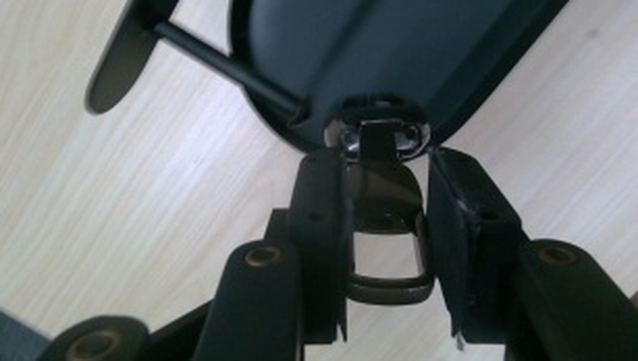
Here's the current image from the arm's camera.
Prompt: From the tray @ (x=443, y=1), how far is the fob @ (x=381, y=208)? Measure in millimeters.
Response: Approx. 190 mm.

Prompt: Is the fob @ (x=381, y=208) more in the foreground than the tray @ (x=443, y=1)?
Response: Yes.

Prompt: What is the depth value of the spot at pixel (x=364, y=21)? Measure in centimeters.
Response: Approx. 26.4 cm.

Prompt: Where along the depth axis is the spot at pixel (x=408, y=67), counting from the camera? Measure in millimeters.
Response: Approx. 271 mm.

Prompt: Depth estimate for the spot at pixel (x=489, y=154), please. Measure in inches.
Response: Approx. 11.3 in.

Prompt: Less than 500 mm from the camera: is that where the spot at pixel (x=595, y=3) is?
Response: Yes.

